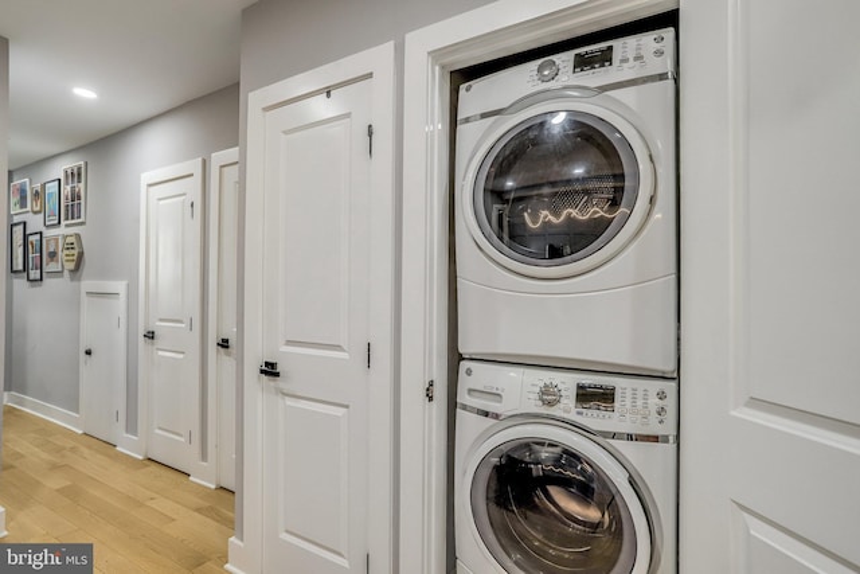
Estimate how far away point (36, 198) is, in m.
4.730
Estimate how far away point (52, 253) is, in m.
4.500
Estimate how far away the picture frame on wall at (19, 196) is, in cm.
500.0
